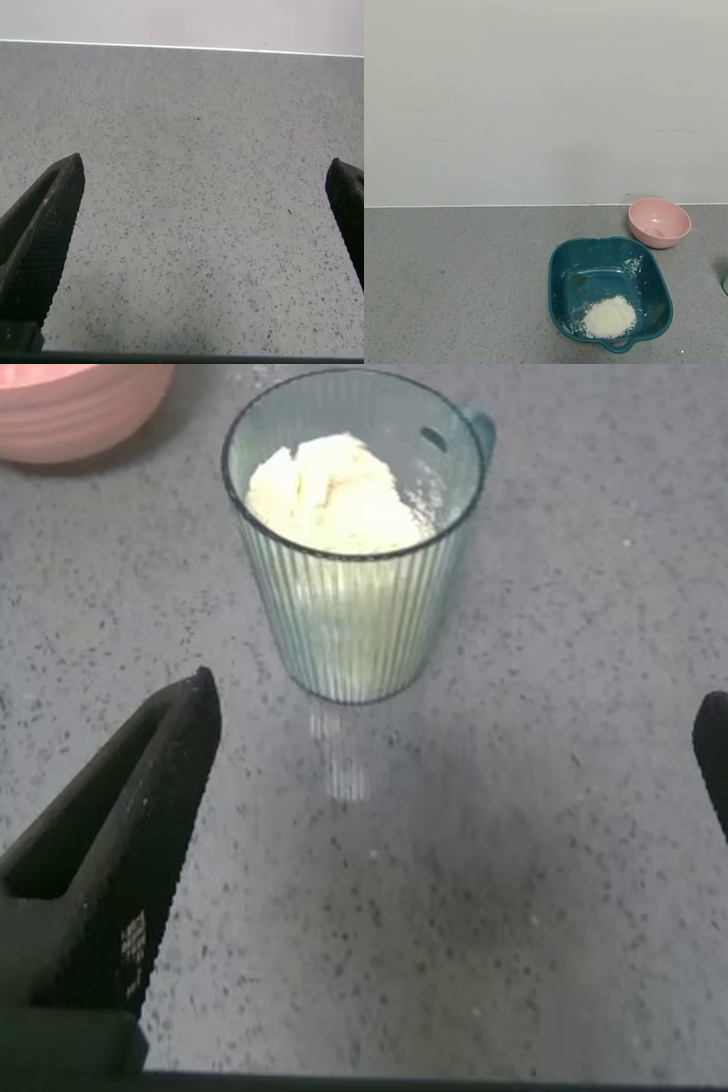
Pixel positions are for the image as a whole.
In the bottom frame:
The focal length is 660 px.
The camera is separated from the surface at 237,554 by 0.33 m.
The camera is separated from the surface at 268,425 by 0.23 m.
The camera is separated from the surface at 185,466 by 0.35 m.
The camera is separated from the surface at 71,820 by 0.09 m.
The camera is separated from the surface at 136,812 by 0.09 m.
